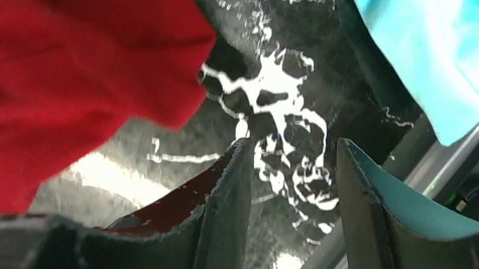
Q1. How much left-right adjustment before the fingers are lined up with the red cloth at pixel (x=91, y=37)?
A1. 7.8 centimetres left

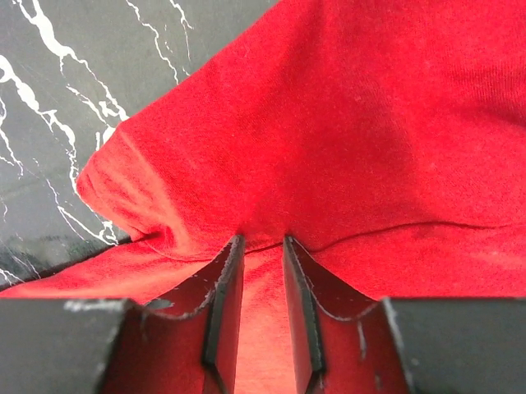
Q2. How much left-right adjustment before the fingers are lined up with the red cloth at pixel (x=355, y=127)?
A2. 3.6 centimetres right

